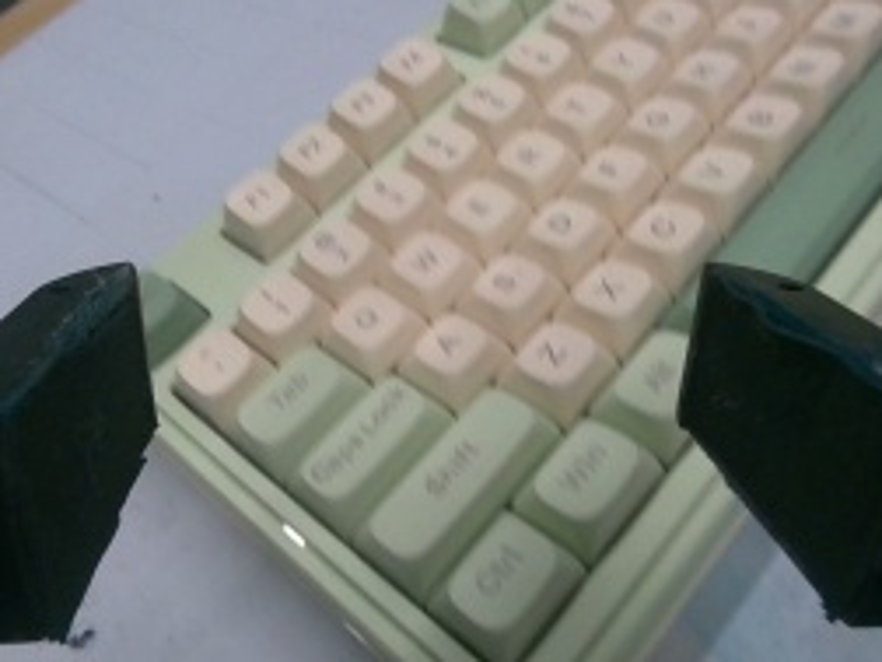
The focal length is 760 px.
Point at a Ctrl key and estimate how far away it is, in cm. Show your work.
Pixel: (509, 586)
Edge pixels: (467, 641), (544, 542)
Apparent size = √((544 - 467)² + (641 - 542)²) = 125 px
True size ≈ 2.1 cm
Depth = focal length × true size / apparent size = 760 × 2.1 / 125 = 12.8 cm
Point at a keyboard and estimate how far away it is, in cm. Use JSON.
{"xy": [663, 106], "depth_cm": 17.6}
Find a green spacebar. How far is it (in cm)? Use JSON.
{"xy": [803, 218], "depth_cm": 15.0}
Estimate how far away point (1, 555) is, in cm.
7.3
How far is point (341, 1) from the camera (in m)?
0.305
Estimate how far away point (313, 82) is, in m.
0.278
